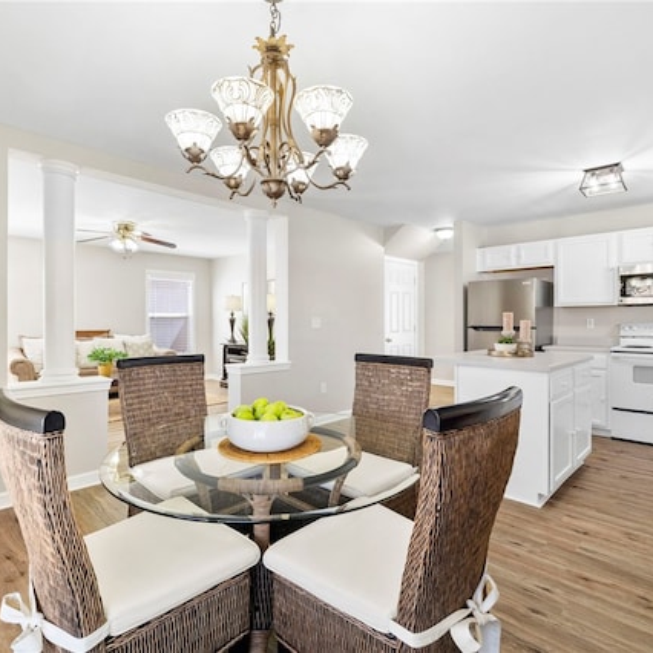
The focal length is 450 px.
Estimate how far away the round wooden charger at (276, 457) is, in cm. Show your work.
Edge pixels: (217, 450), (322, 444)
Real size ≈ 38.1 cm
Apparent size = sqrt((322 - 217)^2 + (450 - 444)^2) = 105 px
Depth = focal length * real size / apparent size = 450 * 38.1 / 105 = 163.3 cm
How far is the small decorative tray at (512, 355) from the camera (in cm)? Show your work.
Edge pixels: (486, 353), (534, 354)
Real size ≈ 37.4 cm
Apparent size = sqrt((534 - 486)^2 + (354 - 353)^2) = 48 px
Depth = focal length * real size / apparent size = 450 * 37.4 / 48 = 350.6 cm
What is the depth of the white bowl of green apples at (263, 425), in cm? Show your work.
Edge pixels: (225, 425), (310, 425)
Real size ≈ 30.4 cm
Apparent size = 310 - 225 = 85 px
Depth = focal length * real size / apparent size = 450 * 30.4 / 85 = 160.9 cm
